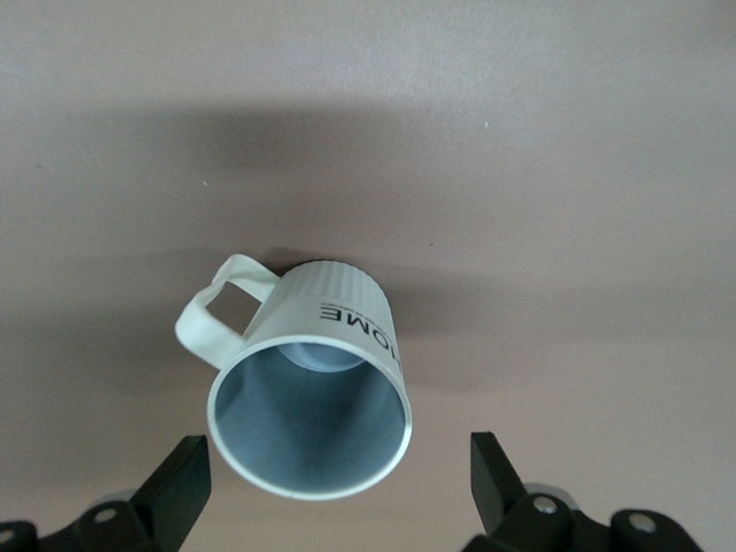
- Depth reading at point (2, 154)?
Options: 40.0 centimeters | 119.2 centimeters | 69.0 centimeters | 23.1 centimeters
- 23.1 centimeters
- Depth reading at point (692, 450)?
Options: 152.7 centimeters | 52.3 centimeters | 89.3 centimeters | 30.6 centimeters
- 30.6 centimeters
- Depth reading at the cup located at (332, 335)?
Options: 59.8 centimeters | 32.2 centimeters | 17.4 centimeters | 110.9 centimeters
- 17.4 centimeters
- Depth reading at point (551, 528)?
Options: 9.5 centimeters | 6.6 centimeters | 4.5 centimeters
- 9.5 centimeters
- Depth reading at point (372, 431)?
Options: 45.9 centimeters | 213.2 centimeters | 21.3 centimeters | 99.0 centimeters
- 21.3 centimeters
- Depth reading at point (67, 135)?
Options: 12.5 centimeters | 22.8 centimeters
- 22.8 centimeters
